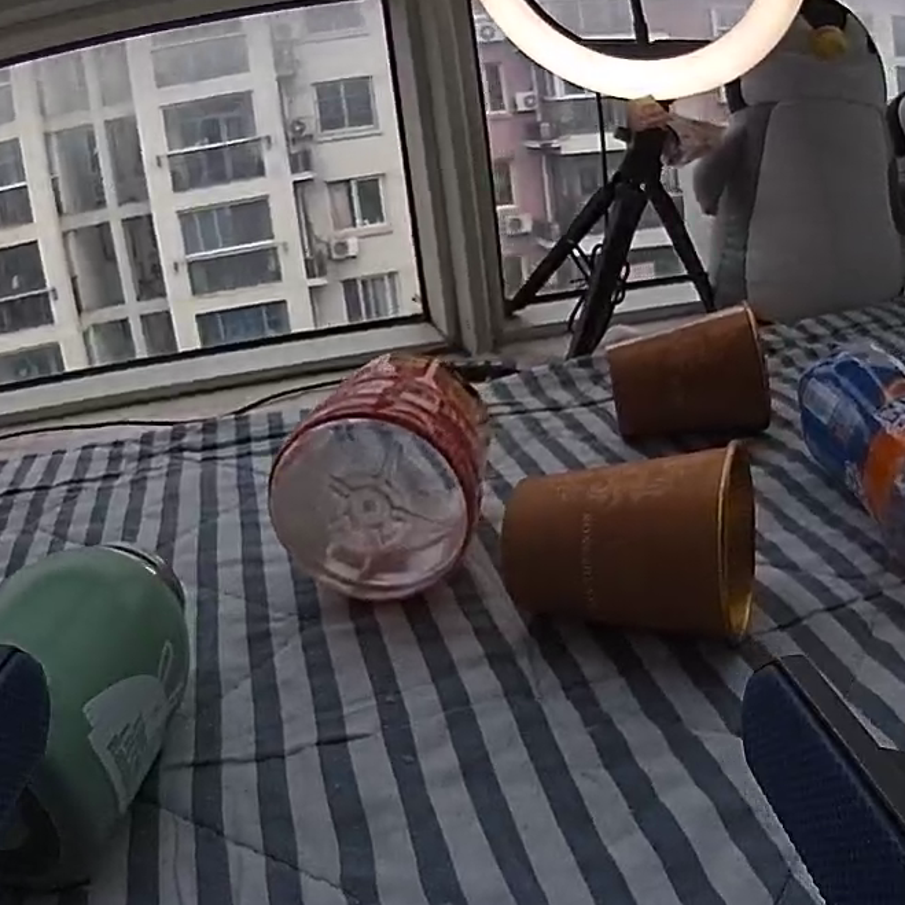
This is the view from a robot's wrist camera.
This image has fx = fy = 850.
If this photo were mirrored left-to-right, would the cup appear on the right or left of the green flask?
Left
If I put my fingers on the left side of the green flask, from the camera's view, are they between the green flask and the cup?
No
